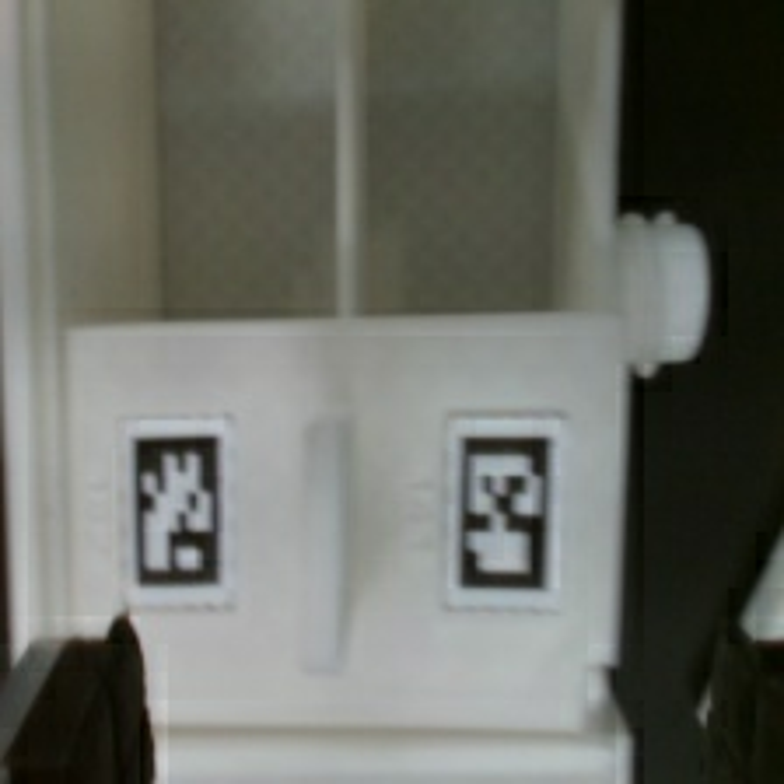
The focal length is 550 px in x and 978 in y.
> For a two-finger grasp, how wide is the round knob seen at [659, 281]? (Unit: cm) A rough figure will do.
The round knob seen at [659, 281]: about 2 cm.
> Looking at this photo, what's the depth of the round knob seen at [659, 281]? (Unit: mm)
Estimated at 135 mm.
